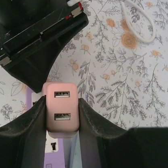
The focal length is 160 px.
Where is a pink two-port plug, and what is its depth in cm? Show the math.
Pixel: (61, 109)
Opposite edges: (58, 82), (65, 137)
Size in pixels = sqrt((65 - 58)^2 + (137 - 82)^2) = 55 px
Actual size ≈ 4.3 cm
Depth = focal length * actual size / size in pixels = 160 * 4.3 / 55 = 12.5 cm
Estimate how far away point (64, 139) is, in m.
0.250
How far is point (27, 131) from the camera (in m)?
0.072
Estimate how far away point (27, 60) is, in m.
0.175
